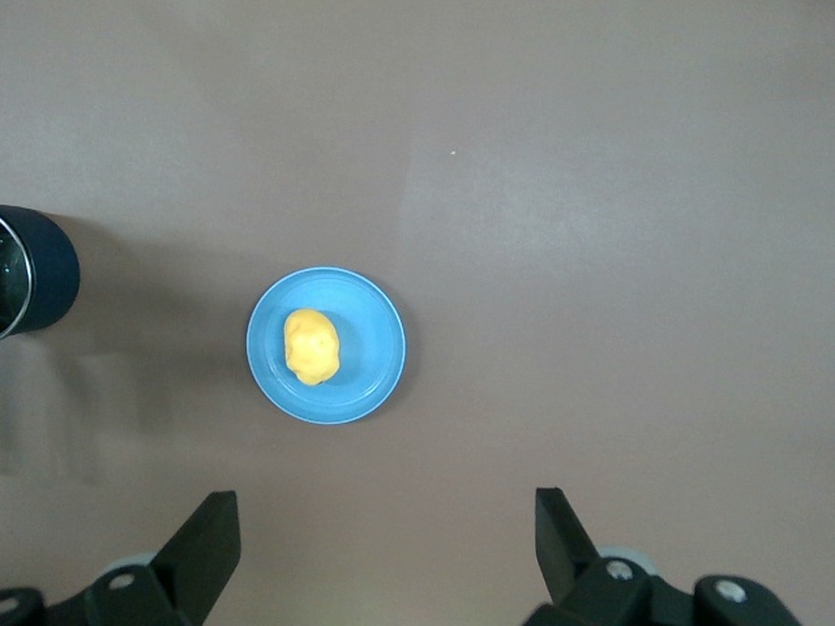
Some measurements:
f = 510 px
The potato seen at (x=311, y=344) less wide than 0.14 m?
A) No
B) Yes
-> B
